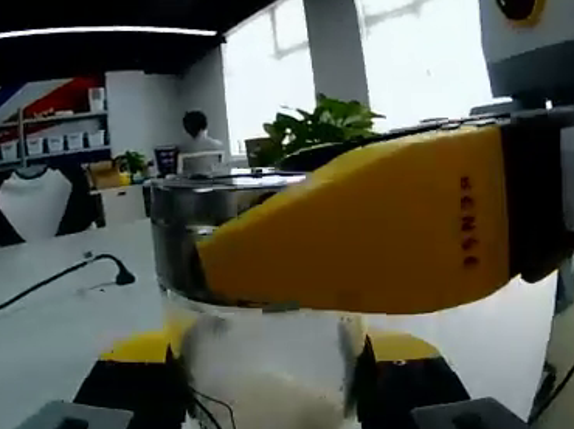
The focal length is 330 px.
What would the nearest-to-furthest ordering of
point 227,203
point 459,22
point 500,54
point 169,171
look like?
point 227,203 < point 500,54 < point 459,22 < point 169,171

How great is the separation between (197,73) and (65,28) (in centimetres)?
239.4

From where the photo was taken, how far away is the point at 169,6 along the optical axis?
10.218 ft

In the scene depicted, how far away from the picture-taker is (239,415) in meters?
0.076

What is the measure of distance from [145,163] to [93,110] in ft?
6.809

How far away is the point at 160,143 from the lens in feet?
16.048

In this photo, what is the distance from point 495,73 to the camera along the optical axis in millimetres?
113

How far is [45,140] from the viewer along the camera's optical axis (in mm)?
3628

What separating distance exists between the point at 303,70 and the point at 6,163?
421.2 cm

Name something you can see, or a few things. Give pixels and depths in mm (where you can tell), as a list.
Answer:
- seasoning bottle [266,417]: 76 mm
- black cable [22,293]

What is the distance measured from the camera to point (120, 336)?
352 mm

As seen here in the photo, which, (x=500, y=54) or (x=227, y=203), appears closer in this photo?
(x=227, y=203)

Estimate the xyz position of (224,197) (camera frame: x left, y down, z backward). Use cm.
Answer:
(1.3, -0.3, -6.6)

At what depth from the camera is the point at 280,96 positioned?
11.143 ft

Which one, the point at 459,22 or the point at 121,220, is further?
the point at 121,220

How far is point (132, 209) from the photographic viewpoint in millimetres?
2622

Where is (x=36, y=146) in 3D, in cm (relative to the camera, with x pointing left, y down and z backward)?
(354.9, -89.7, -354.9)

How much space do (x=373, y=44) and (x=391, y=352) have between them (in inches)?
111.56
